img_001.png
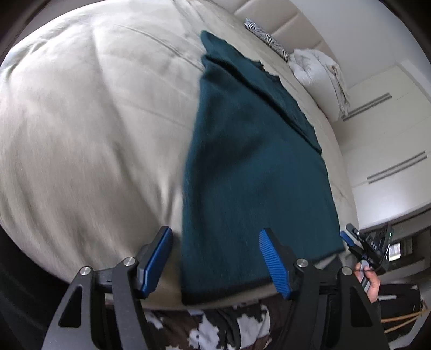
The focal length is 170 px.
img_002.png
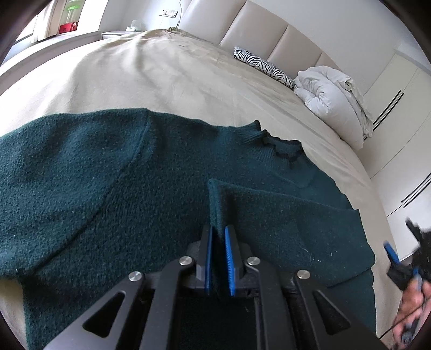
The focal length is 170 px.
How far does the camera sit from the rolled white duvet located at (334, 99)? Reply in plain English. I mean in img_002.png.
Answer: In camera coordinates, the rolled white duvet located at (334, 99) has a depth of 714 millimeters.
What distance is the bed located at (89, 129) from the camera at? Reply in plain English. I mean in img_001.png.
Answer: The distance between the lens and the bed located at (89, 129) is 91 millimeters.
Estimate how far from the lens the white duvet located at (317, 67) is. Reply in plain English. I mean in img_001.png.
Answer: From the lens, the white duvet located at (317, 67) is about 864 millimeters away.
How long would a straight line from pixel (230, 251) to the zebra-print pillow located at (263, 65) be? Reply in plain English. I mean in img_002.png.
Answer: Straight-line distance, pixel (230, 251) to the zebra-print pillow located at (263, 65): 1398 millimeters.
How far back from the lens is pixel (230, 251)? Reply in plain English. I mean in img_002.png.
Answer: The picture puts pixel (230, 251) at a depth of 85 millimeters.
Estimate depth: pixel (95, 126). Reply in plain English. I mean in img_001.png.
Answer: The camera is separated from pixel (95, 126) by 94 millimeters.
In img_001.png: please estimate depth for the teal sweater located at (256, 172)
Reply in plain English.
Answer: The picture puts the teal sweater located at (256, 172) at a depth of 194 millimeters.
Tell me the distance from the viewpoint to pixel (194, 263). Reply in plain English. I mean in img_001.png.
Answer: The camera's distance to pixel (194, 263) comes out to 113 millimeters.
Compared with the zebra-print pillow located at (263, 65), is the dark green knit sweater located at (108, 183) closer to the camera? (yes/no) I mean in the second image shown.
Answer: Yes
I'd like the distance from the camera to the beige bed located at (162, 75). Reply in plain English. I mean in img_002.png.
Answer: The picture puts the beige bed located at (162, 75) at a depth of 244 millimeters.
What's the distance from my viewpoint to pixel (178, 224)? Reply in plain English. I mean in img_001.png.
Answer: Pixel (178, 224) sits 117 millimeters from the camera.
